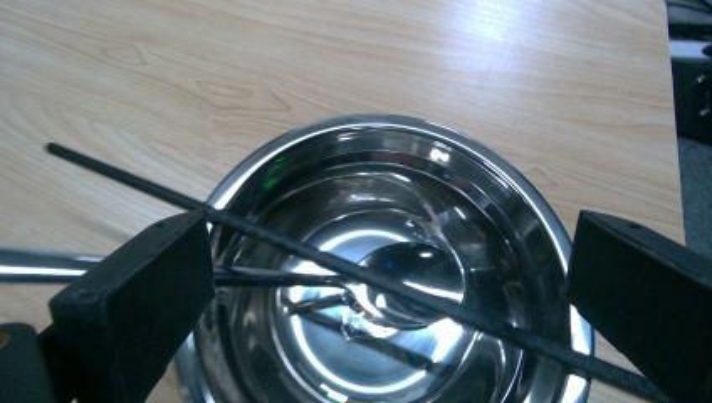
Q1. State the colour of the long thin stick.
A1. Black or very dark grey

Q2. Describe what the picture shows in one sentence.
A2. A shiny metal bowl sits on a wood-grain table with a metal spoon resting in it and a thin black stick lying across the top, between two dark gripper fingers.

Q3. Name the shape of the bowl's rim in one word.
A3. Round

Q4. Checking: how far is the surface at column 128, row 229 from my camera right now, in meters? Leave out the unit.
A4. 0.177

